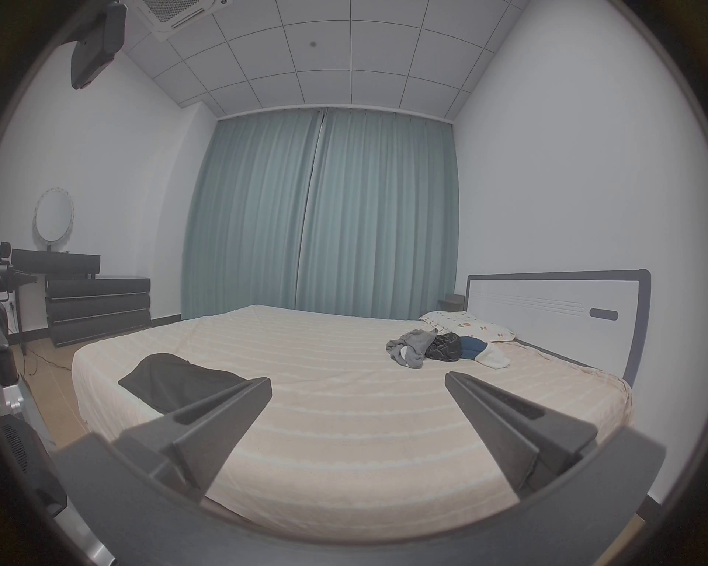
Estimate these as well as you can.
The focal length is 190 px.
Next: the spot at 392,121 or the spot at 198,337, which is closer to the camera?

spot at 198,337

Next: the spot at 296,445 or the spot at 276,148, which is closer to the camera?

spot at 296,445

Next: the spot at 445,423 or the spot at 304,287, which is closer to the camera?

spot at 445,423

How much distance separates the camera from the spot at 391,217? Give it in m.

1.92

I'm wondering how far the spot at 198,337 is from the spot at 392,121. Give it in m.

2.81

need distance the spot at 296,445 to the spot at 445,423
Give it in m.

0.33

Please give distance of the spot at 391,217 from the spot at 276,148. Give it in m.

1.63

